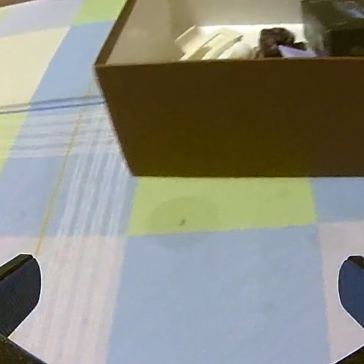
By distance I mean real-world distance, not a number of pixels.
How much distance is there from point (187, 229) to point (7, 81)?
0.328m

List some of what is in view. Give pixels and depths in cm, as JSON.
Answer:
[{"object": "black carton", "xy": [353, 25], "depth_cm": 37.8}, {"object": "brown cardboard box", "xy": [320, 118], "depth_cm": 31.6}]

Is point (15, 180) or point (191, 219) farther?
point (15, 180)

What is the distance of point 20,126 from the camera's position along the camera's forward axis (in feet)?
1.554

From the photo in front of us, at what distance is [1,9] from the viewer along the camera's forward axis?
0.679 m

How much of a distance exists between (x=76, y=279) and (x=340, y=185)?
0.723 feet

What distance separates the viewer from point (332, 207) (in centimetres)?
34.3

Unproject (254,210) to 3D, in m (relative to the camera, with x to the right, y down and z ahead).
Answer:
(0.056, 0.022, 0.355)

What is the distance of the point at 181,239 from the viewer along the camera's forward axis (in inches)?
13.70

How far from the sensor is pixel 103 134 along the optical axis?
44.3cm

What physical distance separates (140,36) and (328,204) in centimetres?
22.6

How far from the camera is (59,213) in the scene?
382 millimetres

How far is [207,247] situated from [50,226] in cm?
13.4

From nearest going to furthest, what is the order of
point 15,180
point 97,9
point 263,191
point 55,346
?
point 55,346
point 263,191
point 15,180
point 97,9

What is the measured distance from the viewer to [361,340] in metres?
0.270

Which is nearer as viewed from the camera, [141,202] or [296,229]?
[296,229]

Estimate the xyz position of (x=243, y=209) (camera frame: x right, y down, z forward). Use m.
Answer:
(0.048, 0.022, 0.357)

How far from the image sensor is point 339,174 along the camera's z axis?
359 mm
